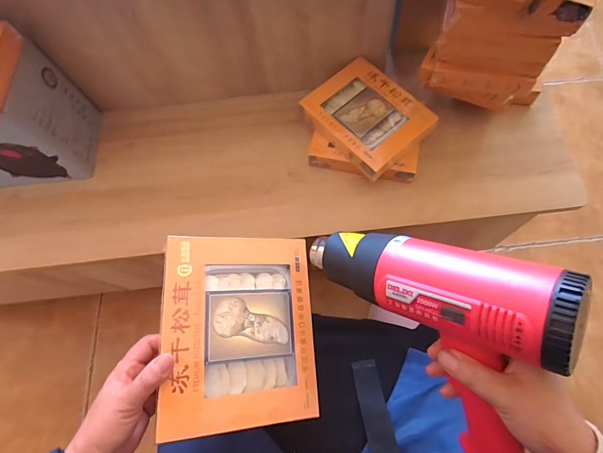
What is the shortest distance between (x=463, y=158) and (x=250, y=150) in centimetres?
41.1

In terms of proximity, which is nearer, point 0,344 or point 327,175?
point 327,175

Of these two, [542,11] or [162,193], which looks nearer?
[542,11]

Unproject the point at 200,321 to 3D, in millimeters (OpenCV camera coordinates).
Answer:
(-103, 98, 382)

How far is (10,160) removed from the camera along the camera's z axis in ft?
2.14

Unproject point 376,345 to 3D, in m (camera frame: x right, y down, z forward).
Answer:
(0.123, 0.192, 0.576)

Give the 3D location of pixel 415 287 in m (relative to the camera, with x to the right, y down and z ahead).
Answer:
(0.092, 0.048, 0.282)

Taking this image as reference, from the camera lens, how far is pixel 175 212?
680 millimetres

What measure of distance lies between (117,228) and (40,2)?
0.36 m

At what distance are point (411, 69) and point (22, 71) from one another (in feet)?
2.19

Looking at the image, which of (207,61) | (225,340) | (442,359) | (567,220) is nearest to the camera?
(442,359)

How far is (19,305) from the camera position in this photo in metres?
1.07

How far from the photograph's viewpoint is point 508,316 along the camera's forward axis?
0.762 feet

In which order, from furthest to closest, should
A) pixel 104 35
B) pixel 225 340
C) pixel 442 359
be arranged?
pixel 104 35
pixel 225 340
pixel 442 359

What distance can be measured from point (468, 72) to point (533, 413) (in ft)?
1.63

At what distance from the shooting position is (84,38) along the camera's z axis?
0.61m

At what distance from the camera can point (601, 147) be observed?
105.6 cm

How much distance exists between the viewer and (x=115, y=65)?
66.0 centimetres

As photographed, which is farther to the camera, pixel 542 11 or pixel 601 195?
pixel 601 195

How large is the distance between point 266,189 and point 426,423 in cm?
45.2

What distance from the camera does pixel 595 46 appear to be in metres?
1.23

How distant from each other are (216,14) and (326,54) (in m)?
0.21

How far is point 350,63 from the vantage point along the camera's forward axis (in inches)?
26.28
